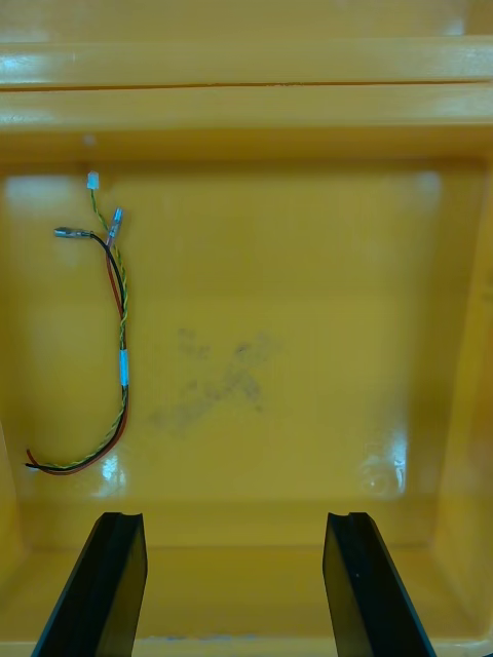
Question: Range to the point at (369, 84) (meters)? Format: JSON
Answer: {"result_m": 0.153}

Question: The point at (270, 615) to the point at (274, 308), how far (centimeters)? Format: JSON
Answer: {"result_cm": 19.7}

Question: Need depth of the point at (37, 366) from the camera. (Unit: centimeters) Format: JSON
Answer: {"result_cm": 25.6}

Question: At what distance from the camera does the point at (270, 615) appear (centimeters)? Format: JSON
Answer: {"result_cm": 25.8}

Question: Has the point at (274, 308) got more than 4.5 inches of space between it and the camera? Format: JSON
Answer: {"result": true}

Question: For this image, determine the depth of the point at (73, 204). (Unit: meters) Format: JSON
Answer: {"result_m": 0.228}

